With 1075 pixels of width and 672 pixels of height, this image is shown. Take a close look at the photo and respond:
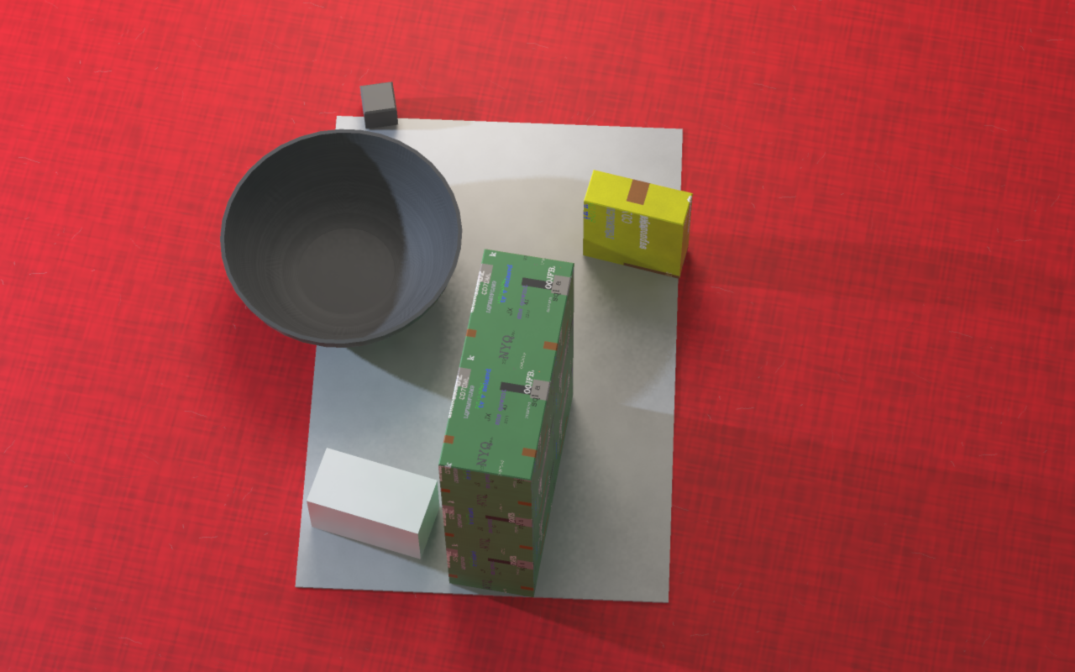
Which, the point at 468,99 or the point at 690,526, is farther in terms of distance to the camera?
the point at 468,99

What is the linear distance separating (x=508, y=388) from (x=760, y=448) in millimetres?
285

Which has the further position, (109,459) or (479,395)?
(109,459)

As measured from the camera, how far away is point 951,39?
2308mm

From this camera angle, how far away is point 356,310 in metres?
2.203

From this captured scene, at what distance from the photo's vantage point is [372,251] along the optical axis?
2.224m

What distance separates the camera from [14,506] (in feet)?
7.029

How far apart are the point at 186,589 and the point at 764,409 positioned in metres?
0.440

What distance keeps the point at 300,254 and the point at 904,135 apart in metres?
0.471

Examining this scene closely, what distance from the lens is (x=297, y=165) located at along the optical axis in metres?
2.214

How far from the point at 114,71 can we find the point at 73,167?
0.291 feet

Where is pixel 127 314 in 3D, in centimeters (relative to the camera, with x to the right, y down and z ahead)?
(-30.6, -1.6, 220.9)

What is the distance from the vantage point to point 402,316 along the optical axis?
7.163 ft

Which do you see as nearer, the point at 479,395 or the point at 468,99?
the point at 479,395

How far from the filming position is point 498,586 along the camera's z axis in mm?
2100

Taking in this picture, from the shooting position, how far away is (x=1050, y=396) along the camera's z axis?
217.5 centimetres

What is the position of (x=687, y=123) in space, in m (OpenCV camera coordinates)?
(0.115, -0.164, 2.277)
